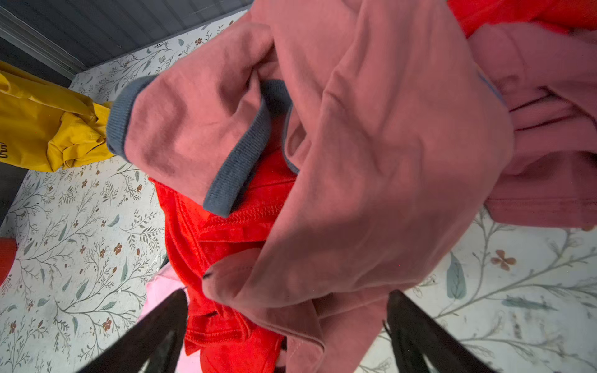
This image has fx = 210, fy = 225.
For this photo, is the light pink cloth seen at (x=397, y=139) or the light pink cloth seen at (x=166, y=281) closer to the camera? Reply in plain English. The light pink cloth seen at (x=397, y=139), it seems.
